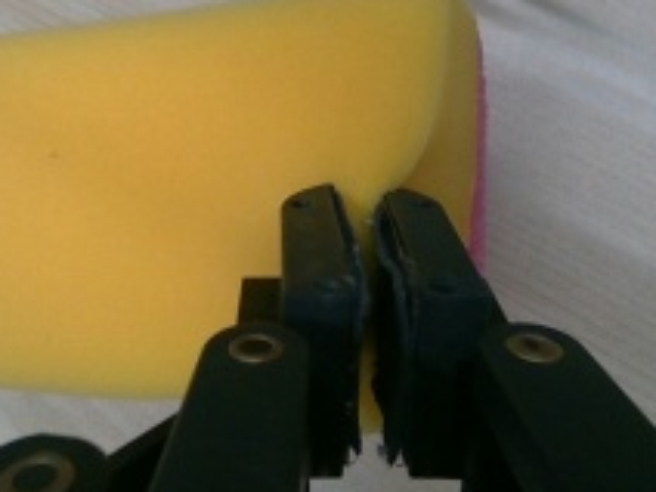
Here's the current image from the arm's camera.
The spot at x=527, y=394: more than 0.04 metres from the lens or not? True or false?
true
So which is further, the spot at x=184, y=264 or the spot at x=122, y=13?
Looks like the spot at x=122, y=13.
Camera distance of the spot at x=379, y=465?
About 0.144 metres.
